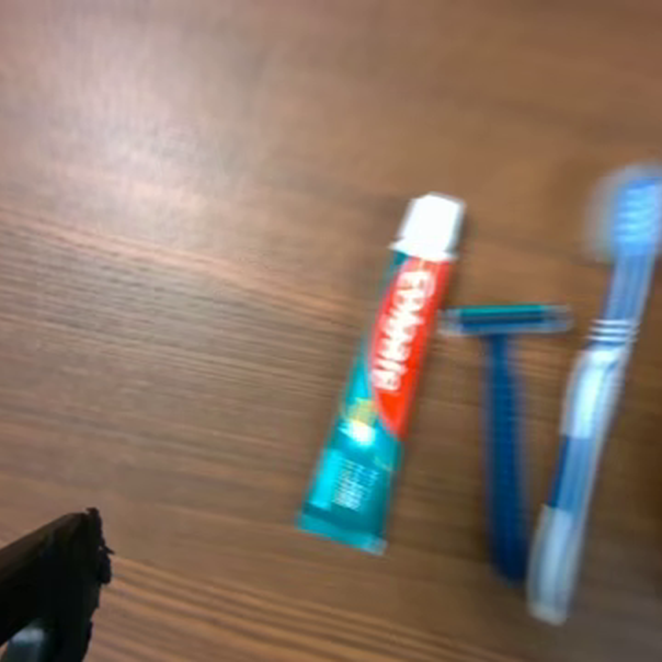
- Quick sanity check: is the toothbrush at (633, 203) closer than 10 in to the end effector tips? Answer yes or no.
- yes
